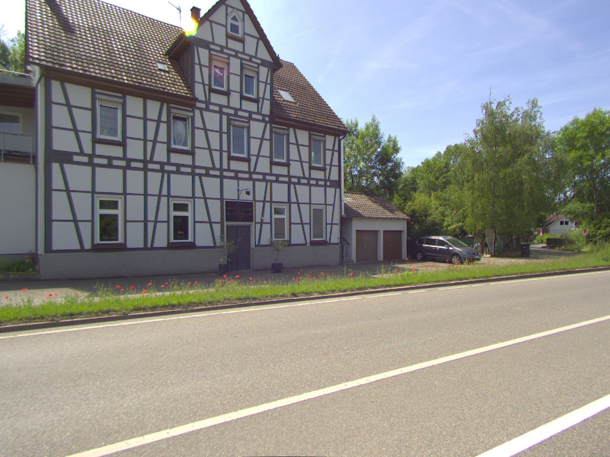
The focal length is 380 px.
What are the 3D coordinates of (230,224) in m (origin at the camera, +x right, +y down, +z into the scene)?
(-3.94, -0.20, 19.61)

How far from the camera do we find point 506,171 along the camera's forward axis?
30948mm

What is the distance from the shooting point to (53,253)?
14.4 m

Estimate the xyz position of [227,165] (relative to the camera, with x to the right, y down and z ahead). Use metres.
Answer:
(-4.06, -3.15, 19.41)

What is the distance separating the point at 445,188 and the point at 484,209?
2686cm

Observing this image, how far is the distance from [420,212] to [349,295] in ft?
73.1

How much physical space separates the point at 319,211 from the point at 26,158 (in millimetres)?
15027

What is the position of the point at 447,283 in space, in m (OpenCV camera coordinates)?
(3.96, 1.48, 10.62)

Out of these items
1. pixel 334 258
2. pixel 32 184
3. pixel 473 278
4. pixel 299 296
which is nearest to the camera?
pixel 299 296

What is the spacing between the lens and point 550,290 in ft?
32.6

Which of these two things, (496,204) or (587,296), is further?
(496,204)

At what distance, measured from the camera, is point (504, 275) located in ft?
42.0

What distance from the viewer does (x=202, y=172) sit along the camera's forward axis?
60.7ft

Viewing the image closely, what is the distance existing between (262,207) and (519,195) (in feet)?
71.2

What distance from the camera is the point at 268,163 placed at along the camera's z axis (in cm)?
2112

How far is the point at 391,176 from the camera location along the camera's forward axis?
33.1m

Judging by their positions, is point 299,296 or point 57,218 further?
point 57,218

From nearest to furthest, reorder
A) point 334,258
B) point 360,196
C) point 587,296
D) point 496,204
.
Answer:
point 587,296
point 334,258
point 360,196
point 496,204

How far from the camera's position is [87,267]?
49.8 feet

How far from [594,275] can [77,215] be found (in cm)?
1966

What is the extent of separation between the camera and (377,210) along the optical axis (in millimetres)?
27143

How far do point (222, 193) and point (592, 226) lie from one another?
37.2m

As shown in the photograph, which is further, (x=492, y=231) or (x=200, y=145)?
(x=492, y=231)
